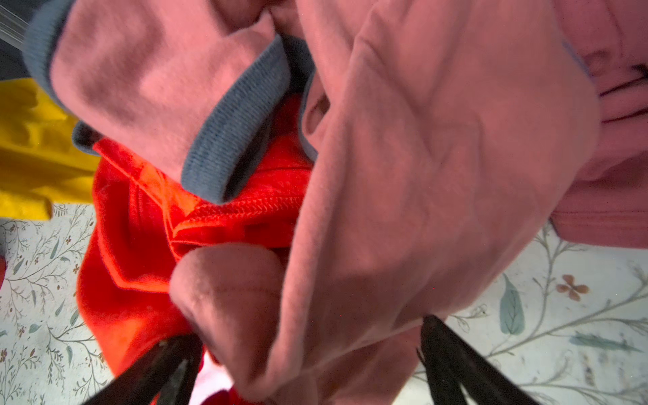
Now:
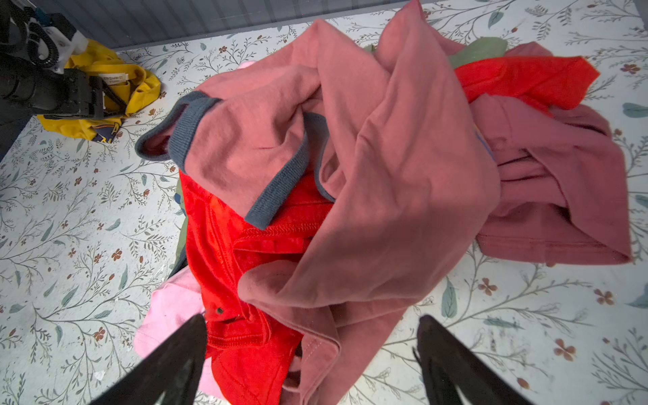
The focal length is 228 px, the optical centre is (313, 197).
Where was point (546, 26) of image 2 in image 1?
out of view
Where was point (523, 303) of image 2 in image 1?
[638, 311]
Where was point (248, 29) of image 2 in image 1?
out of view
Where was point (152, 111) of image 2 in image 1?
hidden
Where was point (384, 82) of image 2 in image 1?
out of view
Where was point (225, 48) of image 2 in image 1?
hidden
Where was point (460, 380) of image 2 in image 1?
on the gripper
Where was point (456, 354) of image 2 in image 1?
on the gripper
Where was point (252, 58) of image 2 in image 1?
hidden
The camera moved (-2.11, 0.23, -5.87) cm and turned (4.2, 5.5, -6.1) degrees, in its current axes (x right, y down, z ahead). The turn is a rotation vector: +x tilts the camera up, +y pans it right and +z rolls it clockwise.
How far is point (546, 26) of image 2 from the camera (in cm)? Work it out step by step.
Same point in image 1: out of view, so can't triangulate
Depth ≈ 29.1 cm
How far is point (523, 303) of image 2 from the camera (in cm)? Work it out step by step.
Same point in image 1: (638, 311)
Lens distortion: small, but non-square pixels can throw off triangulation
Depth ≈ 20.0 cm
